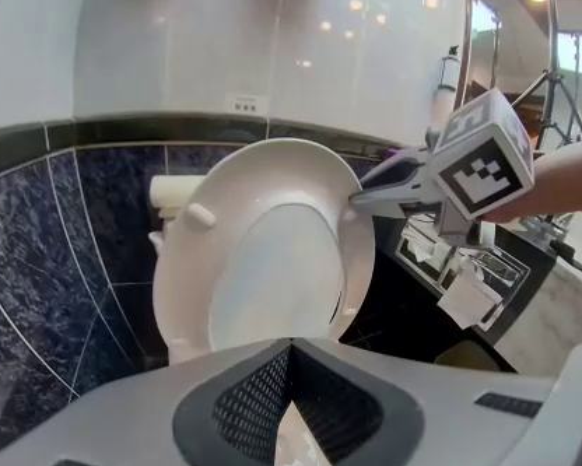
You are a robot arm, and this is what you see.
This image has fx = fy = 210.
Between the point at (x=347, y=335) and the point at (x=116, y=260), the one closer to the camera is the point at (x=116, y=260).
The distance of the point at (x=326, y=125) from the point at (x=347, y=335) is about 95 centimeters.
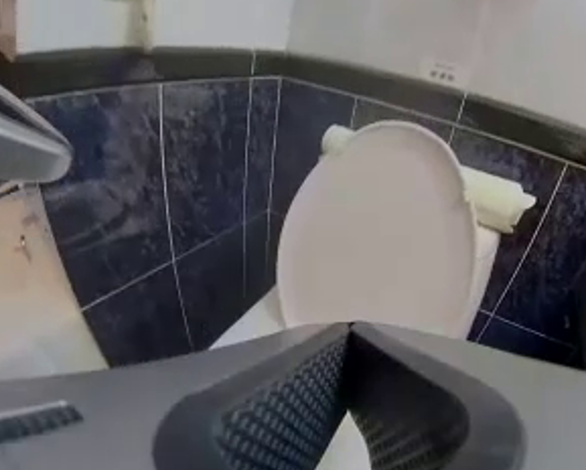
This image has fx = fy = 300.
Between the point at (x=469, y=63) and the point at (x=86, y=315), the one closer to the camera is the point at (x=469, y=63).
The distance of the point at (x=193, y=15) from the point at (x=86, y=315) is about 63 centimeters.
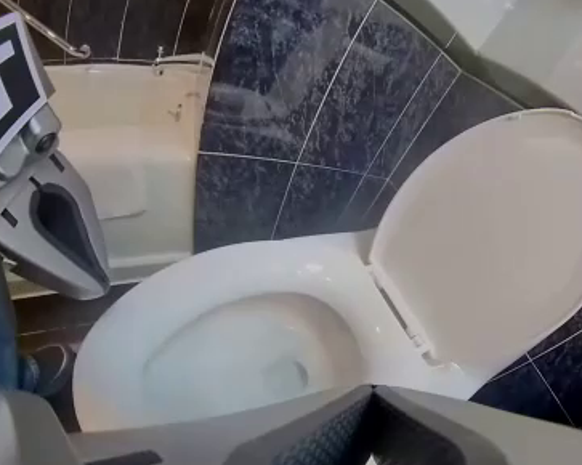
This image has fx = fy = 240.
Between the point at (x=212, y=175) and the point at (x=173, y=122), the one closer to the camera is the point at (x=212, y=175).
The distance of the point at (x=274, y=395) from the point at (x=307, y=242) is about 32 centimeters.
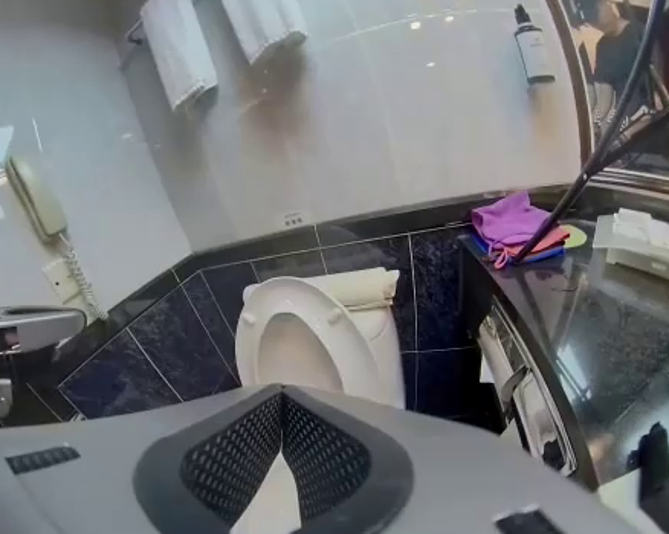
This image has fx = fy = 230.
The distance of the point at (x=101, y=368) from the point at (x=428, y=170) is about 91 centimeters.
